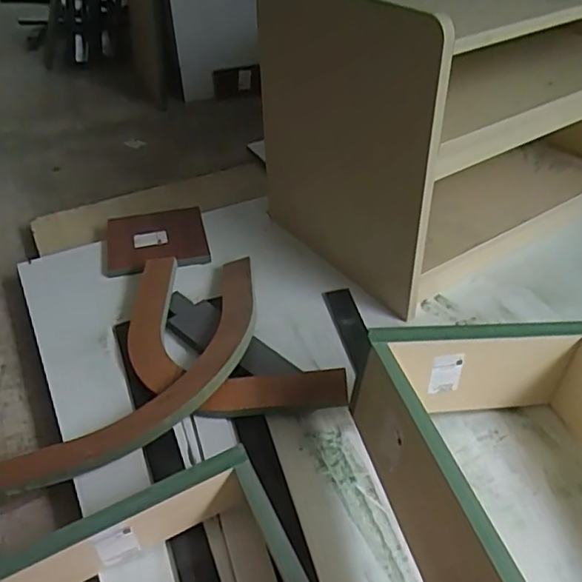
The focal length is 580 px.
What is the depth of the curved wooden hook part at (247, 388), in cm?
80.7
